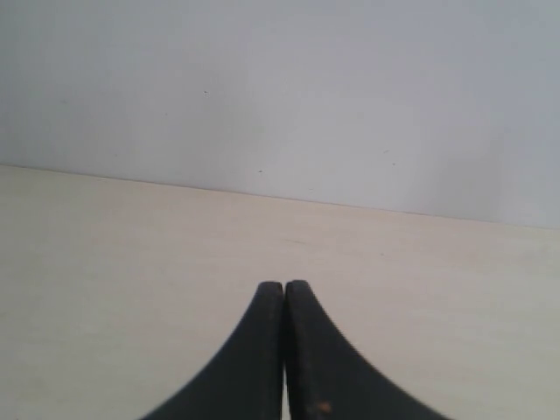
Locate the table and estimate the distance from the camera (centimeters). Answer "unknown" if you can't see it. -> x=132, y=244, 56 centimeters
